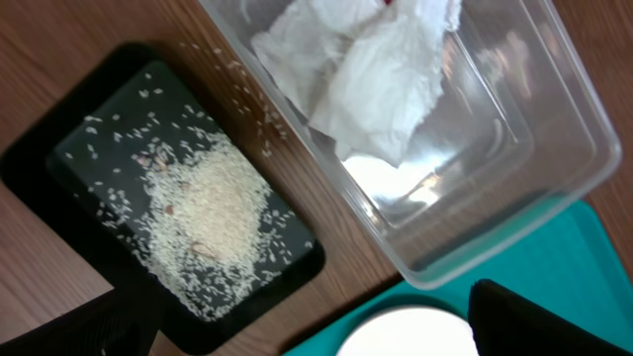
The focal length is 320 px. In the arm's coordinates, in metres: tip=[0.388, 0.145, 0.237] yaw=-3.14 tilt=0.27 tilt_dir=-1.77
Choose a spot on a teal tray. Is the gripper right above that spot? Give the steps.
Teal tray: pixel (559, 267)
Where the gripper would land: (304, 165)
Error right in the image ≈ 0.296 m
Error up in the image ≈ -0.116 m
Image right, in the arm's axes = (cos(yaw), sin(yaw)) = (cos(-3.14), sin(-3.14)) = (-1.000, -0.002)
Image up, in the arm's axes = (-sin(yaw), cos(yaw)) = (0.002, -1.000)
Move = error right × image right + error up × image up = 0.296 × (-1.000, -0.002) + (-0.116) × (0.002, -1.000) = (-0.296, 0.115) m
New position = tip + move = (0.388, 0.145) + (-0.296, 0.115) = (0.092, 0.260) m
Distance to move = √((-0.296)² + 0.115²) = 0.318 m
Lined up (within 0.02 m)? 0.318 ≥ 0.02, so no
